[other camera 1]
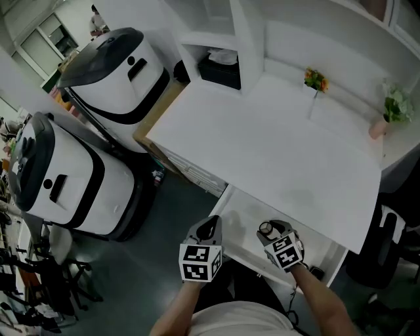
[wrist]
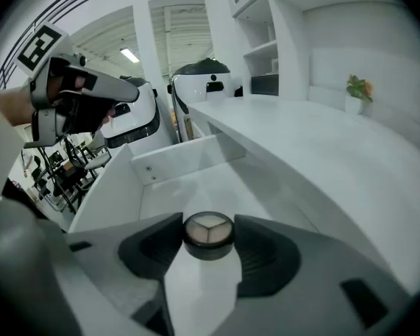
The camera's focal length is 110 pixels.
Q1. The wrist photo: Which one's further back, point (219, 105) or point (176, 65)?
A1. point (176, 65)

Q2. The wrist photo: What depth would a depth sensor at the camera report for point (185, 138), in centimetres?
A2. 108.1 centimetres

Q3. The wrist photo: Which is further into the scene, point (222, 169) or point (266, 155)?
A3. point (222, 169)

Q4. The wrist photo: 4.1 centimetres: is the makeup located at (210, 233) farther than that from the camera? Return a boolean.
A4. true

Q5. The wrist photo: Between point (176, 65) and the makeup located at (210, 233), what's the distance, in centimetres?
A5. 527.3 centimetres

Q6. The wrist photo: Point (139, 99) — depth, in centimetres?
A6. 67.7 centimetres

